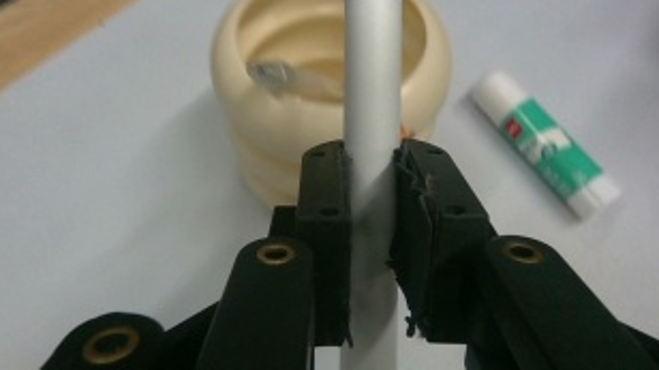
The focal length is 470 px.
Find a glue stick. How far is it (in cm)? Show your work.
Pixel: (544, 142)
Edge pixels: (481, 80), (603, 206)
Size in pixels = √((603 - 481)² + (206 - 80)²) = 175 px
Real size ≈ 9.6 cm
Distance from the camera = focal length · real size / size in pixels = 470 · 9.6 / 175 = 25.8 cm
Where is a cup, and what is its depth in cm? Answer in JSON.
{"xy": [270, 137], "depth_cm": 17.9}
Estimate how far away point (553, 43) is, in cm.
32.0
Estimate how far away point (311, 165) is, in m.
0.09
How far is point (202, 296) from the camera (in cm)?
23.5
